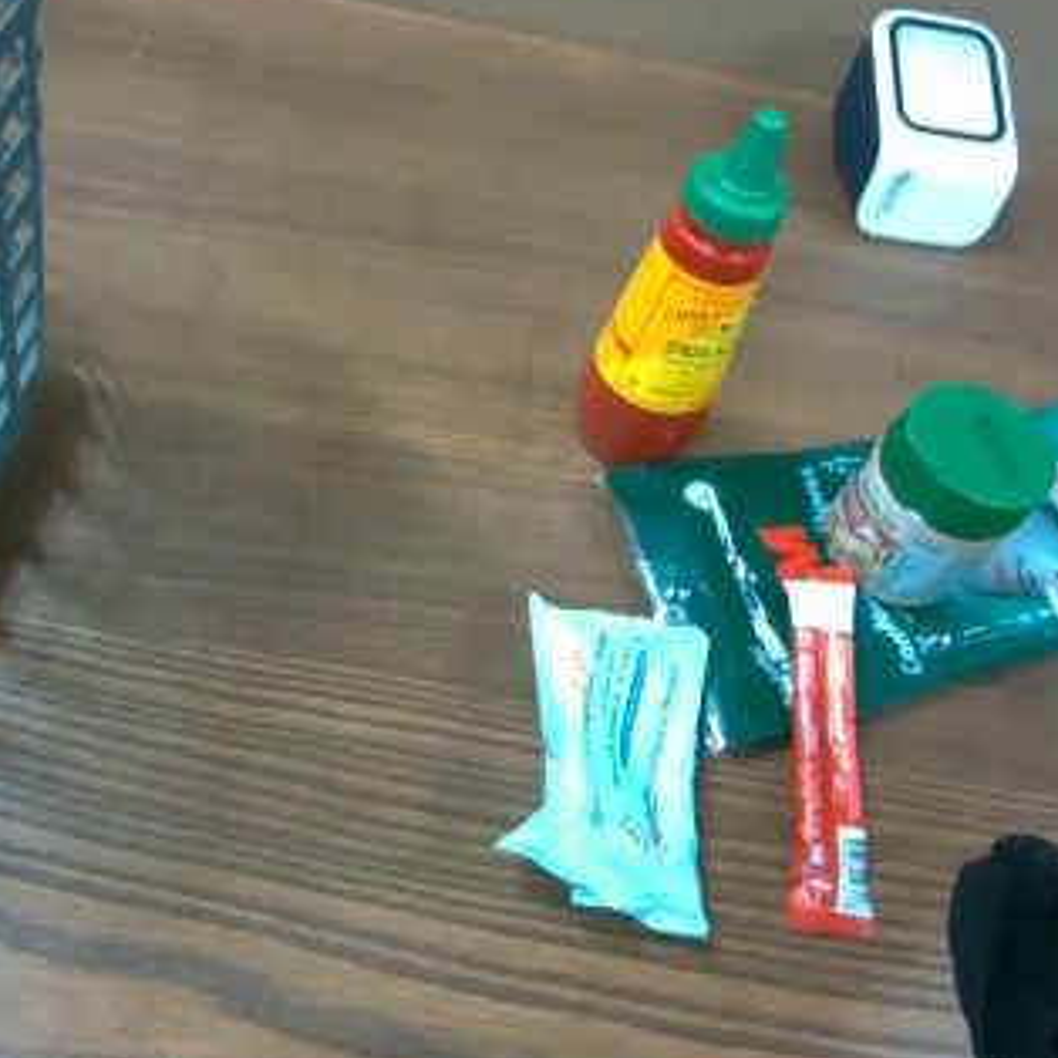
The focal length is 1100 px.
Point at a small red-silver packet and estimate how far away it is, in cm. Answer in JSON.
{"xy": [830, 874], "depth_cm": 41.7}
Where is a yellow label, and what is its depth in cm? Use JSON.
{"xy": [665, 348], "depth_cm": 46.8}
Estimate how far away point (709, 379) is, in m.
0.48
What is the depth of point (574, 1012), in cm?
38.2
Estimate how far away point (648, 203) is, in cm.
65.6
